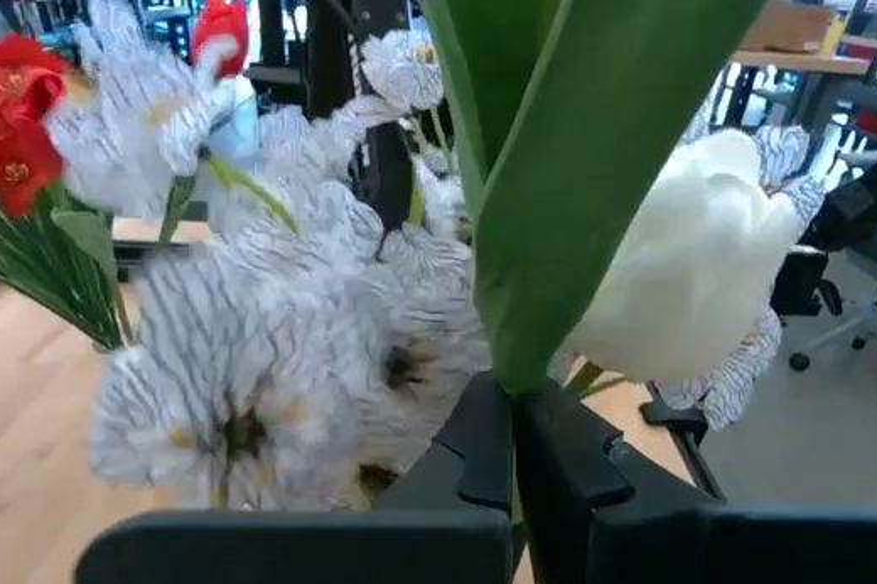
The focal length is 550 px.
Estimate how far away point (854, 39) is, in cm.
323.2
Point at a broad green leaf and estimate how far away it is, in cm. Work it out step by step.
Location: (607, 108)
Edge pixels: (514, 125), (641, 199)
Size in pixels = √((641 − 514)² + (199 − 125)²) = 147 px
Actual size ≈ 2.1 cm
Distance from the camera = focal length × actual size / size in pixels = 550 × 2.1 / 147 = 7.9 cm
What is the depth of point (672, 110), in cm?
7.2
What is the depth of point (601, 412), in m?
0.53
